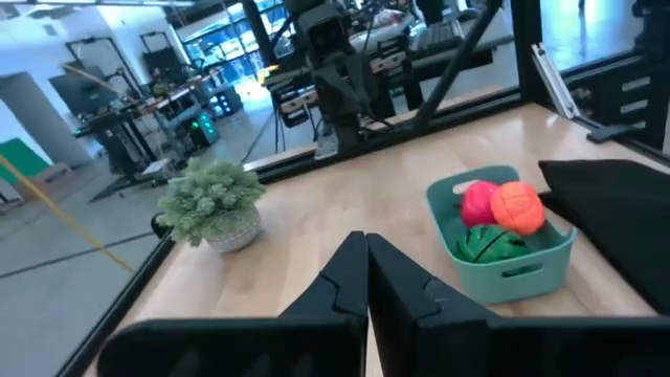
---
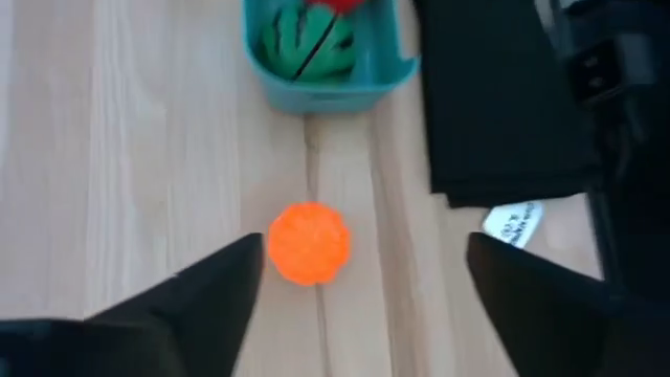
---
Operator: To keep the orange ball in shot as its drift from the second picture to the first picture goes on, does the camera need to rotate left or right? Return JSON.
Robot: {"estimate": "right"}
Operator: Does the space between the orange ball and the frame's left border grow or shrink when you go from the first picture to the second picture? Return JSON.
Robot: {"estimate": "shrink"}
